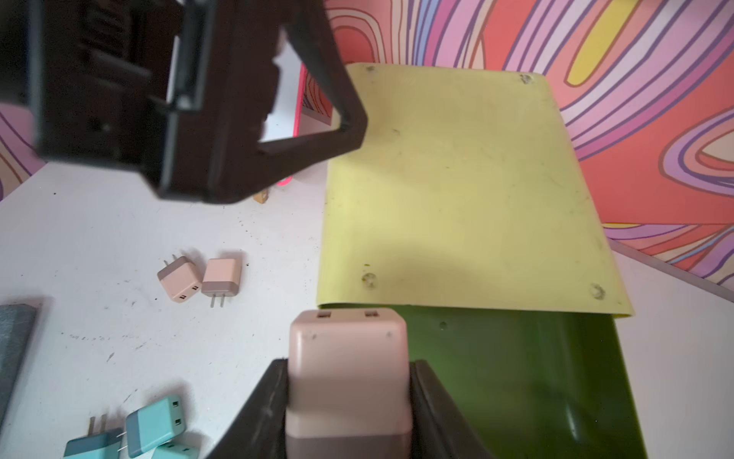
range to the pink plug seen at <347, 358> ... 7.1 cm
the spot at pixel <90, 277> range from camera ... 36.3 cm
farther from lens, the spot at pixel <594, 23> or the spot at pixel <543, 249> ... The spot at pixel <594, 23>
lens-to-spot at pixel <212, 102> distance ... 6.6 cm
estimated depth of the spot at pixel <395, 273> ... 15.7 cm
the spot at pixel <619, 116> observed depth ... 31.9 cm
